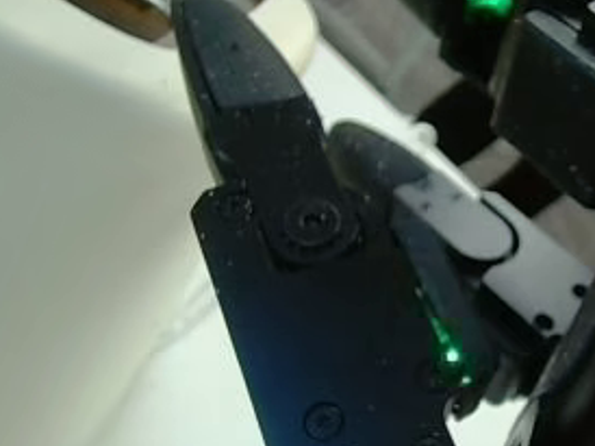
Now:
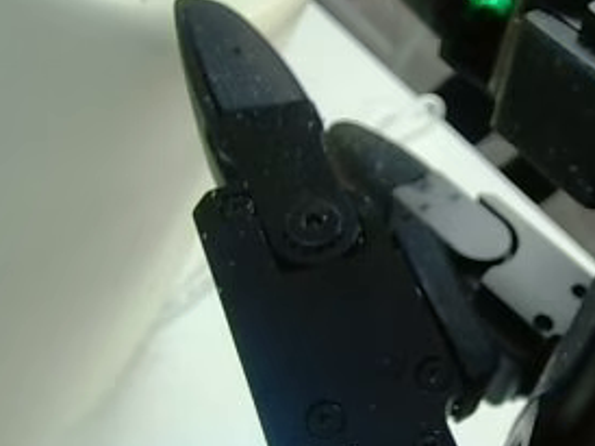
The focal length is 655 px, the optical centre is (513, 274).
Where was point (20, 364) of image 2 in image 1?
[27, 396]
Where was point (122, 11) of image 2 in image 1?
[143, 93]
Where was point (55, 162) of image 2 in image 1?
[73, 219]
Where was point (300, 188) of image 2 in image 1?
on the gripper
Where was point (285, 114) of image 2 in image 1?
on the gripper
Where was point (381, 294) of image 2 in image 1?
on the gripper
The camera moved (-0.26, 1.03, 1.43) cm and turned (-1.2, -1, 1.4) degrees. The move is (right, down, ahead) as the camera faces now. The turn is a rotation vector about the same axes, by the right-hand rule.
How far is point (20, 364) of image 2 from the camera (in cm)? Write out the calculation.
In image 1: (27, 396)
Lens distortion: small
With the camera's turn undone = (27, 396) rotated by (1.2, 1, -1.4) degrees = (49, 392)
Shift in x = 49 − 20 = 29 px
Pixels from centre = 49 − 513 = -464 px
Depth = (focal length × move right − pixels from centre × move ahead) ÷ shift = (655 × (-0.26) − (-464) × 1.43) ÷ 29 = (-170.3 − (-663.52)) ÷ 29 = 493.22 ÷ 29 = 17.0 cm
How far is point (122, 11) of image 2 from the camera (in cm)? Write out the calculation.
In image 1: (143, 93)
Lens distortion: small
With the camera's turn undone = (143, 93) rotated by (1.2, 1, -1.4) degrees = (151, 89)
Shift in y = 89 − 11 = 78 px
Pixels from centre = 89 − 274 = -185 px
Depth = (focal length × move down − pixels from centre × move ahead) ÷ shift = (655 × 1.03 − (-185) × 1.43) ÷ 78 = (674.65 − (-264.55)) ÷ 78 = 939.2 ÷ 78 = 12.0 cm
